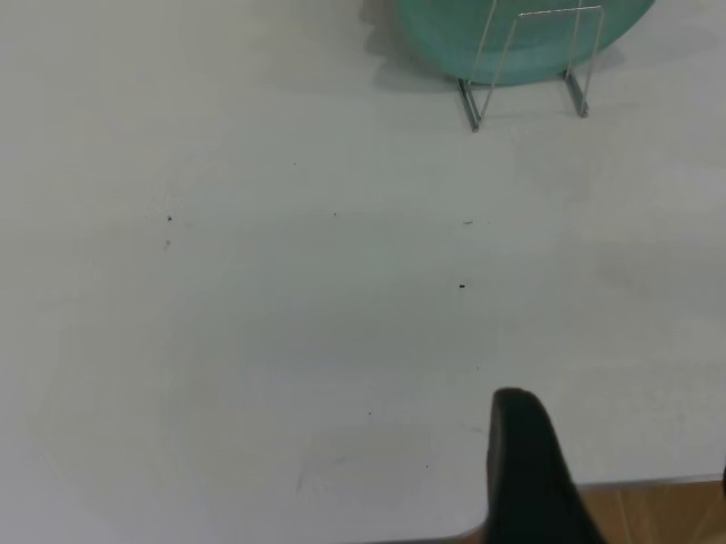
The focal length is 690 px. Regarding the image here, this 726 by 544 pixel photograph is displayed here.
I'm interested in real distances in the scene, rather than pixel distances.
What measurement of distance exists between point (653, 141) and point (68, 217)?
0.436 meters

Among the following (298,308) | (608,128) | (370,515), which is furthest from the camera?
(608,128)

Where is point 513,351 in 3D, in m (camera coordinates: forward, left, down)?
(0.454, -0.093, 0.047)

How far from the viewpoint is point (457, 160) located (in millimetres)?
523

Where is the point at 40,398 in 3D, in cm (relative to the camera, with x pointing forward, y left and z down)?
(44.4, 20.9, 7.5)

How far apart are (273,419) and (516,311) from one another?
17.5 cm

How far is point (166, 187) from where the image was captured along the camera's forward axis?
1.690ft

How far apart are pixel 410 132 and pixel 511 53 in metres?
0.099

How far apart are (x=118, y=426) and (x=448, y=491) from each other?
207mm

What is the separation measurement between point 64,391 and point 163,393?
0.063m

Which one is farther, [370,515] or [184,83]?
[184,83]

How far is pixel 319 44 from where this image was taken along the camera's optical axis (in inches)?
22.73

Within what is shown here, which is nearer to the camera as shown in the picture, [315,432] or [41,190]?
[315,432]

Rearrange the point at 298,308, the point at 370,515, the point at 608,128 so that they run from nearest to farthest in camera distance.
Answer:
the point at 370,515, the point at 298,308, the point at 608,128

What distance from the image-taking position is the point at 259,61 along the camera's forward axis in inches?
22.43

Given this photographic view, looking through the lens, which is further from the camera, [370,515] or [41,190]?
[41,190]

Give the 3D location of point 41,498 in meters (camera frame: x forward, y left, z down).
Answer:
(0.417, 0.195, 0.130)

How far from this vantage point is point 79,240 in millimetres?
496

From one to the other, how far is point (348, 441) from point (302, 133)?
24.2cm

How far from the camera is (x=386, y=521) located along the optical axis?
40.8cm

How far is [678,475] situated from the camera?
0.418 meters

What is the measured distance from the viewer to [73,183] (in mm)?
518

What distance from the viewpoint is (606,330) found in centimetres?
46.0
